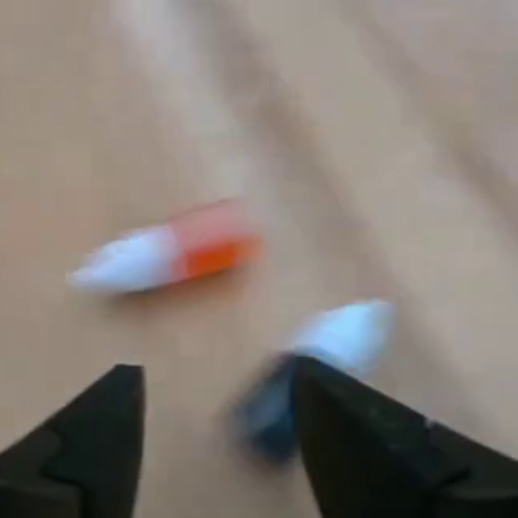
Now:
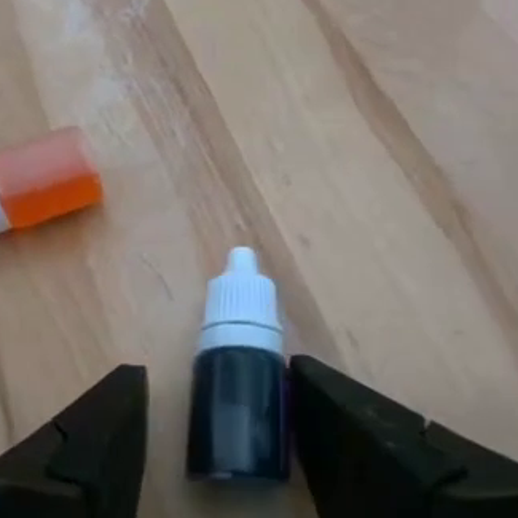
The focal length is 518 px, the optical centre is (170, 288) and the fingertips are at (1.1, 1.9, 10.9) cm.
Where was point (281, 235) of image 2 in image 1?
[405, 290]
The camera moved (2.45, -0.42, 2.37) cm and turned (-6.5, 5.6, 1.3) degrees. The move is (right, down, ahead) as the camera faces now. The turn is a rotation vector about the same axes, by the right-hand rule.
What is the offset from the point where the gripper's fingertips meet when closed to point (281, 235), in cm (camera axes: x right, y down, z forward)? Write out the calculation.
In image 1: (405, 290)
Lens distortion: small
With the camera's turn undone = (405, 290) rotated by (6.5, -5.6, -1.3) degrees = (347, 227)
Parallax in x = 347 - 281 = 66 px
Pixels from centre = 347 - 170 = 177 px
Depth = (focal length * move right - pixels from centre * move ahead) / parallax = (518 * 2.45 - 177 * 2.37) / 66 = (1269.1 - 419.49) / 66 = 849.61 / 66 = 12.9 cm
Right of the camera = (x - centre x) * depth / focal length = (281 - 170) * 12.9 / 518 = 2.8 cm
Down from the camera = (y - centre y) * depth / focal length = (235 - 288) * 12.9 / 518 = -1.3 cm
Offset = (right, down, depth) - fingertips = (2.8, -1.3, 12.9) - (1.1, 1.9, 10.9) = (1.7, -3.2, 2.0) cm
Is that point where the fingertips would close? no
